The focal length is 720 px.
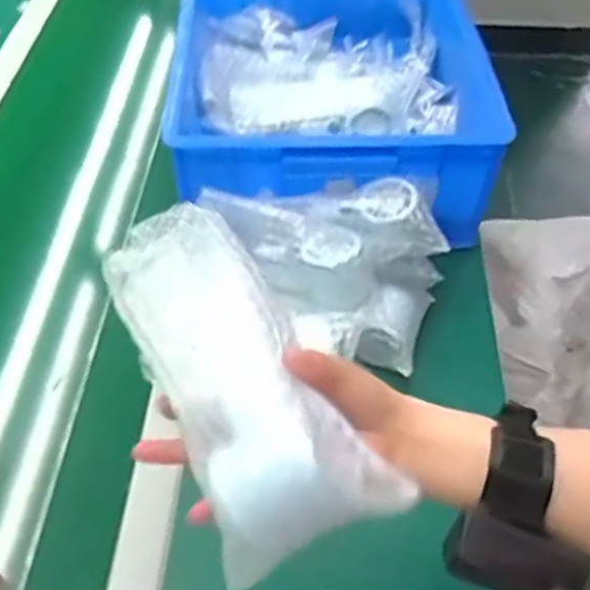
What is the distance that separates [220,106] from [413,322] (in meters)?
0.354

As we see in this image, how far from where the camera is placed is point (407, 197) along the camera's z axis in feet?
2.252

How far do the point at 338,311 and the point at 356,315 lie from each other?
0.075 feet

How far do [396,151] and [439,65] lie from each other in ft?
0.871

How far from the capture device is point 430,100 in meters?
0.872

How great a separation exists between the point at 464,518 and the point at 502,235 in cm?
97.5

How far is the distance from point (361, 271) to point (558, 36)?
2.102 m

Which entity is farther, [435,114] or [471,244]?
[435,114]

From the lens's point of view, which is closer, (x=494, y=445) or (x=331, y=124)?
(x=494, y=445)

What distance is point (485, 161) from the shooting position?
2.324ft

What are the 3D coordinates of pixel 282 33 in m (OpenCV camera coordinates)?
(-0.017, -0.374, 1.008)

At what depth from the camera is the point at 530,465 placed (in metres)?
0.404

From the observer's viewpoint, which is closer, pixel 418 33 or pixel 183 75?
pixel 183 75

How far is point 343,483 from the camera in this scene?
33.9 cm

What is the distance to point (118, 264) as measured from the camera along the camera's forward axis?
39.3 centimetres

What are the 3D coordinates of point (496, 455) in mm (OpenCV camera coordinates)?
(112, 89, 411)

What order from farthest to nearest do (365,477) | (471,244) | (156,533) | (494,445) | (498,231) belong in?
(498,231) → (471,244) → (156,533) → (494,445) → (365,477)

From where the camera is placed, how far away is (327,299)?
0.689 meters

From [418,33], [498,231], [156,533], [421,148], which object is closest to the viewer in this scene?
[156,533]

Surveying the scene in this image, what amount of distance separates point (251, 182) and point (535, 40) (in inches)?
78.24

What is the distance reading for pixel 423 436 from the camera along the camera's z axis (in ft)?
1.354

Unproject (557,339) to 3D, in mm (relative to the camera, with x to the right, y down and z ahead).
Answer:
(398, 66, 1105)

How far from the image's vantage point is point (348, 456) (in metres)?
0.346
